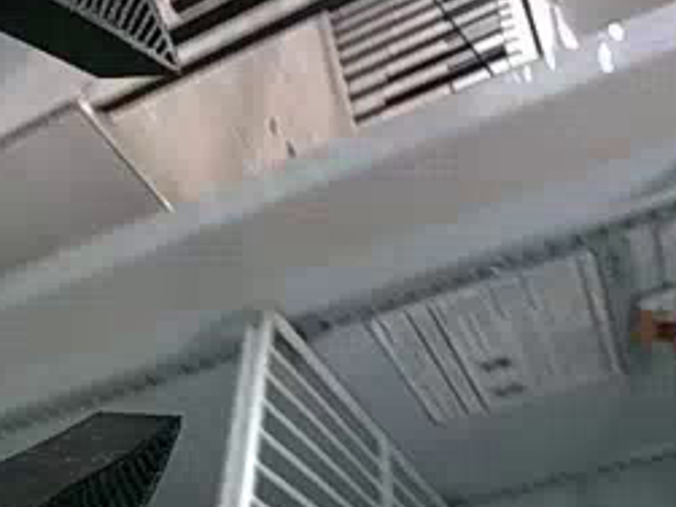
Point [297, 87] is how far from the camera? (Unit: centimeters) The camera is separated from point [297, 87] by 252.4 centimeters.
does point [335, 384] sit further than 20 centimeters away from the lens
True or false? True.
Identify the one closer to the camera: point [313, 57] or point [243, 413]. Out of point [313, 57] and point [243, 413], closest to the camera is point [243, 413].
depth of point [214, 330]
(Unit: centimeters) From the lens, point [214, 330] is about 37.0 centimeters away.
